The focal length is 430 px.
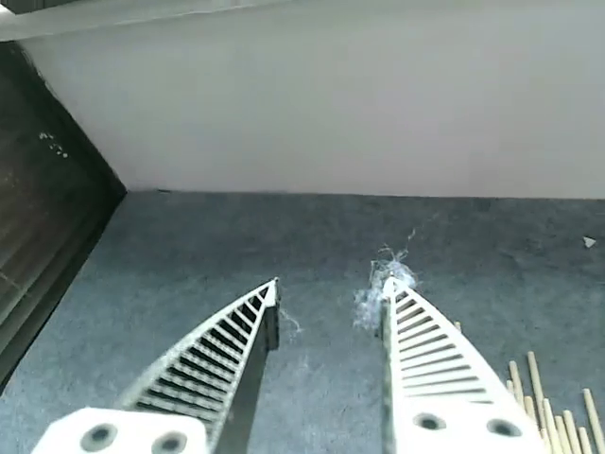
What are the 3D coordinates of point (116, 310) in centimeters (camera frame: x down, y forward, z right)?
(9.4, 48.0, -20.8)

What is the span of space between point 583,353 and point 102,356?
44.7 centimetres

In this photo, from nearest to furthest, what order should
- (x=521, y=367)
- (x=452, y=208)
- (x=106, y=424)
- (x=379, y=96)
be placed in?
(x=106, y=424), (x=521, y=367), (x=379, y=96), (x=452, y=208)

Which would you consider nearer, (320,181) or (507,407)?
(507,407)

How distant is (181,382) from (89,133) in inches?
20.97

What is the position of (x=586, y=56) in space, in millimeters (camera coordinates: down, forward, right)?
(-132, 329, 220)

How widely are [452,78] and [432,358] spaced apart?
13.14 inches

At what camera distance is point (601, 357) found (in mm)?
338

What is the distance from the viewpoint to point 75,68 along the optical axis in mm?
459

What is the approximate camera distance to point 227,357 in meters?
0.103

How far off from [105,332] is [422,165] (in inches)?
15.17

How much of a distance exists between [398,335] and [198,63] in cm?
38.4

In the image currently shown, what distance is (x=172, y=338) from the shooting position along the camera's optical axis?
44.0 cm

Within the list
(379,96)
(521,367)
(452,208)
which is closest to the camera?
(521,367)

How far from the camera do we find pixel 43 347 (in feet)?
1.544

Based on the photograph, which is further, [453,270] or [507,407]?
[453,270]

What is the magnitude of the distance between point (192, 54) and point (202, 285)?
0.239 meters

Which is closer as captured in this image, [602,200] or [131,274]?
[602,200]

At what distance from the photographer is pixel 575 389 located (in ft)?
1.074

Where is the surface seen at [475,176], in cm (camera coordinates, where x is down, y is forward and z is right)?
(-5.3, 44.9, 18.2)

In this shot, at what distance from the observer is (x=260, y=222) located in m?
0.517

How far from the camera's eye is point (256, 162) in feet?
1.672

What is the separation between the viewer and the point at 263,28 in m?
0.372
